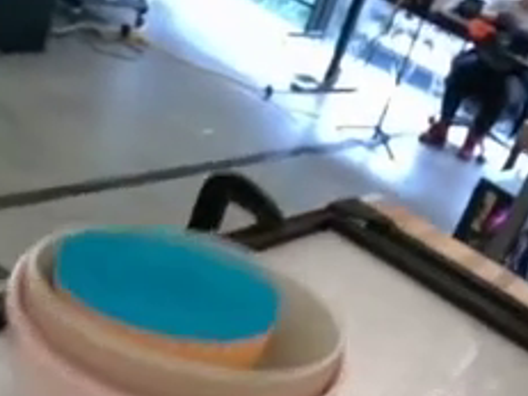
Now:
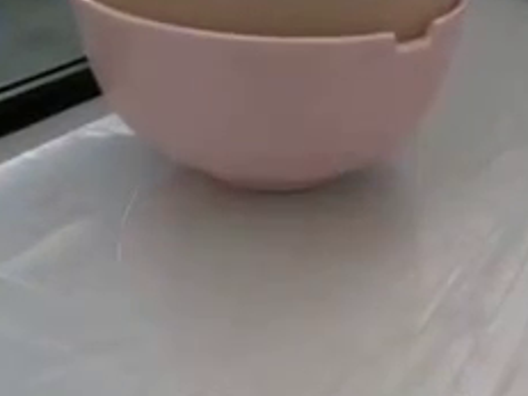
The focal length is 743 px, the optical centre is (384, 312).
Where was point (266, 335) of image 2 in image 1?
out of view
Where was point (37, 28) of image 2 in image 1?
out of view
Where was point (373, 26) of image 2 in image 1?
out of view
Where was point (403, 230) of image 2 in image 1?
out of view
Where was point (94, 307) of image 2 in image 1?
out of view
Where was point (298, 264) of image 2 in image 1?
out of view
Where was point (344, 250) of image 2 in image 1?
out of view
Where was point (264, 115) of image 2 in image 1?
out of view
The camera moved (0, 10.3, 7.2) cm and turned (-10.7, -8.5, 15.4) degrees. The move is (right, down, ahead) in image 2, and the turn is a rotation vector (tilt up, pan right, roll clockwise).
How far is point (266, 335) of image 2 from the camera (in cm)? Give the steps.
Match in image 1: out of view, so can't triangulate
Depth by eye: about 29.9 cm
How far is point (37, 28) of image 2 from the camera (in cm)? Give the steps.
Match in image 1: out of view, so can't triangulate
Depth by eye: about 285.7 cm
